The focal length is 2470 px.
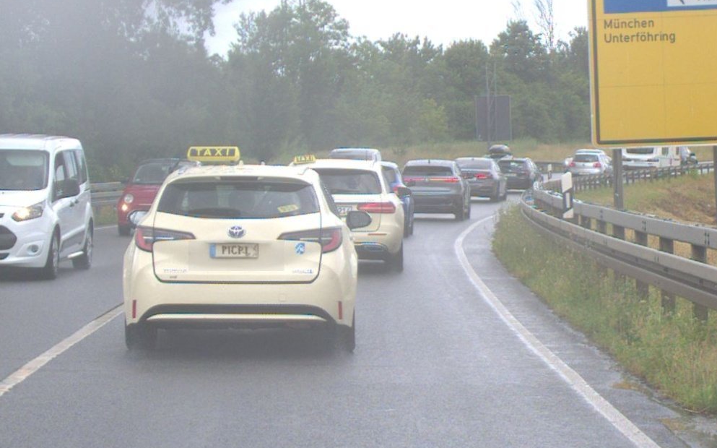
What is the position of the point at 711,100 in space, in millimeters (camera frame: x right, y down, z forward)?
(5480, -1917, 38562)

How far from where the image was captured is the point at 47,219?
29.9 metres

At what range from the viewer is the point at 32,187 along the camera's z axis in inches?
1205

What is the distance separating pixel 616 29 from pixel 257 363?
2151cm

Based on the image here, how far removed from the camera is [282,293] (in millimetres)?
17808

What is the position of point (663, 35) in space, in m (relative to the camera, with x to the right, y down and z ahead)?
(4.74, -2.90, 38.55)

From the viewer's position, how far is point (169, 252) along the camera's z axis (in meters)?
17.8

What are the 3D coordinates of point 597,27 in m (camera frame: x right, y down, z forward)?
(3.72, -3.03, 38.57)

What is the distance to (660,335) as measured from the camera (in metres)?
18.9

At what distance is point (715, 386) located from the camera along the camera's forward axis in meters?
15.8

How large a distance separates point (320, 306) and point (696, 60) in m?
21.7

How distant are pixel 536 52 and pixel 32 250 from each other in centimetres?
1137

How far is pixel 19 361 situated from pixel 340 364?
2330 mm

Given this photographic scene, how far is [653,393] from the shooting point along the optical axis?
52.3 feet

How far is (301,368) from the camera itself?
57.3ft

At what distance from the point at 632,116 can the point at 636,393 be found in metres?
23.0

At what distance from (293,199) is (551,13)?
20.8 m

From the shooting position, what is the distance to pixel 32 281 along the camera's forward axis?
28.0 meters
